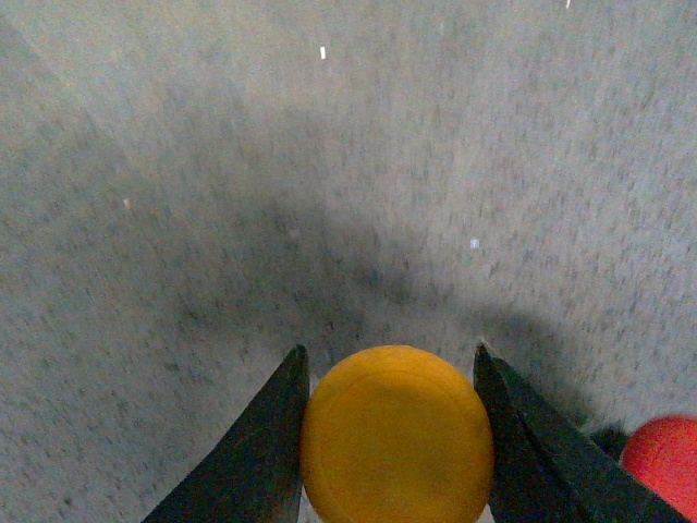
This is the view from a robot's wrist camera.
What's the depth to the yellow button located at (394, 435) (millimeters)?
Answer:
79 millimeters, roughly.
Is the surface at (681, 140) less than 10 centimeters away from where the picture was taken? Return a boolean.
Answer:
false
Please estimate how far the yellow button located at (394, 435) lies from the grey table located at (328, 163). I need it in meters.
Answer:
0.19 meters
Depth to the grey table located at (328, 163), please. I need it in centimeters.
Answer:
It's roughly 24 centimeters from the lens.
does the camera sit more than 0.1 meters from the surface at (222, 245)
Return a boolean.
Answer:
true
